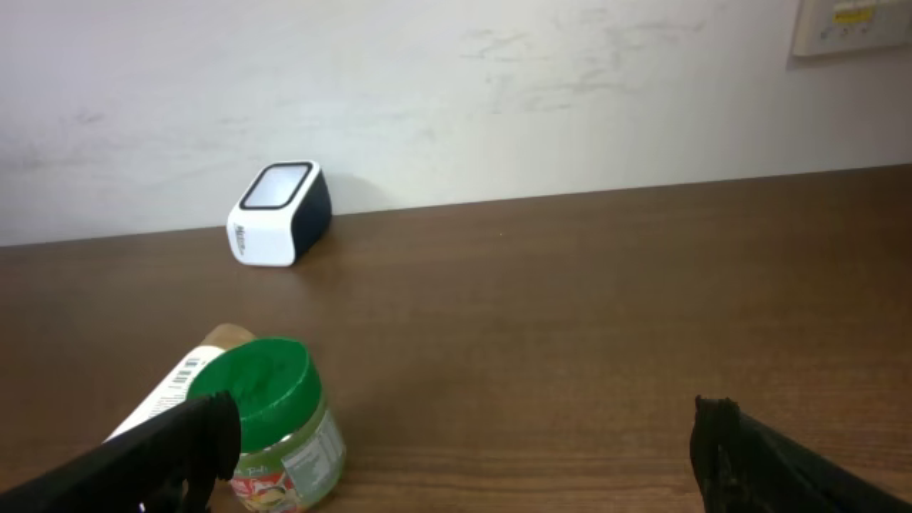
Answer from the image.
Which way should the end effector shift to line up with the jar at pixel [292, 446], left or right? Return JSON.
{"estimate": "left"}
Up or down, in the image from the gripper's camera, to point the fingers at the jar at pixel [292, 446]? Return JSON.
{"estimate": "down"}
How far does the jar at pixel [292, 446] lie from the point of view of this shot, in millimeters? Return JSON.
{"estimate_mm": 242}
